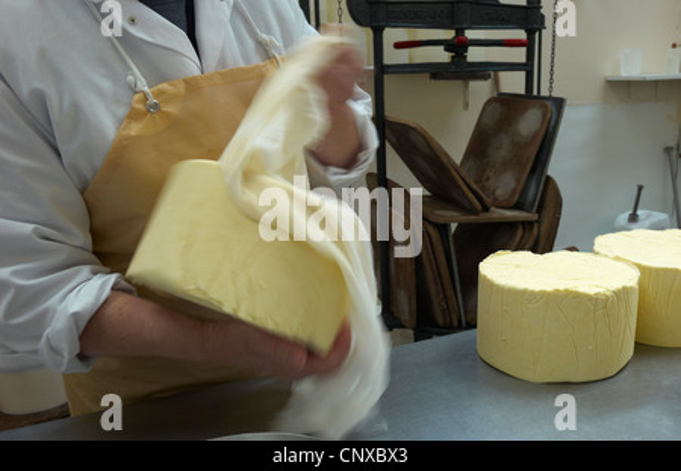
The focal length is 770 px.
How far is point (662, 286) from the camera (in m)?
1.299
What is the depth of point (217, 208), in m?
0.982
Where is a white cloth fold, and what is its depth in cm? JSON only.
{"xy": [277, 170], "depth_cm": 102.3}
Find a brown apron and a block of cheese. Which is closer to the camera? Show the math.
Brown apron: pixel (132, 205), depth: about 113.5 cm
Block of cheese: pixel (236, 261), depth: about 95.5 cm
Compare the depths: 95.5 < 113.5
Closer to the camera: block of cheese
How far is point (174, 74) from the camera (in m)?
1.169
